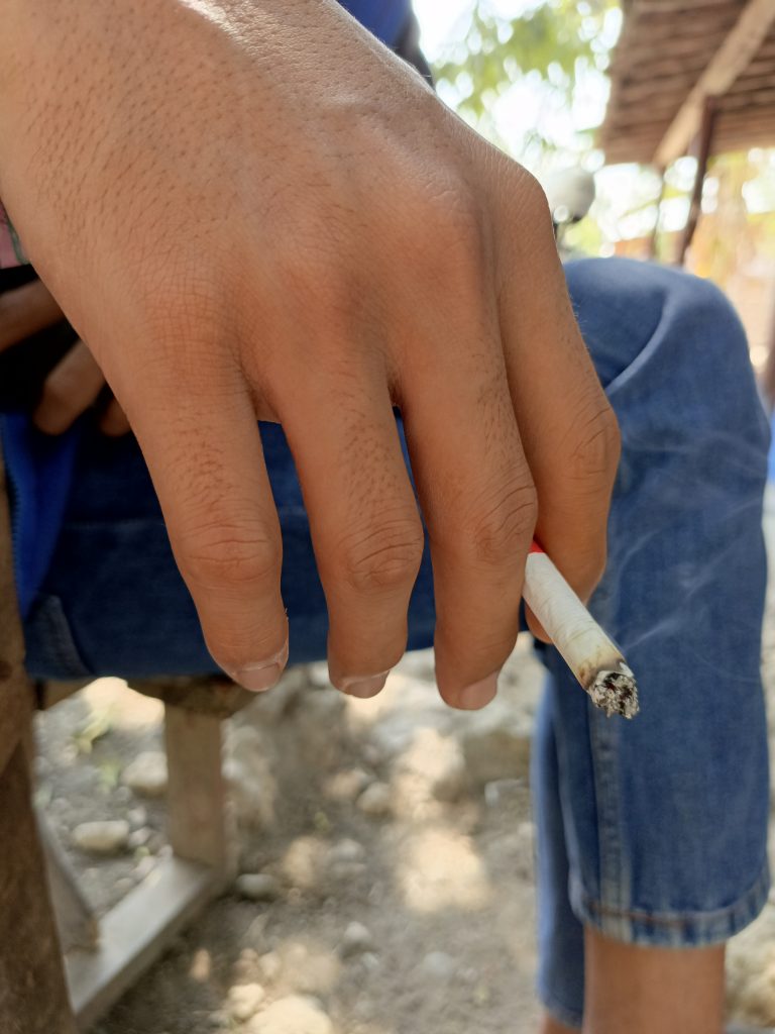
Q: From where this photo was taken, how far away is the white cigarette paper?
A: ~22.7 cm
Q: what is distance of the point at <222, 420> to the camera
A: ~22.3 cm
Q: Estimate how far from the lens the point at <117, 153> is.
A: ~22.5 cm
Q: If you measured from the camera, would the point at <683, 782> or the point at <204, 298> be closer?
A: the point at <204, 298>
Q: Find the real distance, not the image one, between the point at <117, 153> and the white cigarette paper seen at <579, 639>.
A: ~11.6 cm
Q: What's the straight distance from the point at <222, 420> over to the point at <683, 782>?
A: ~13.1 cm
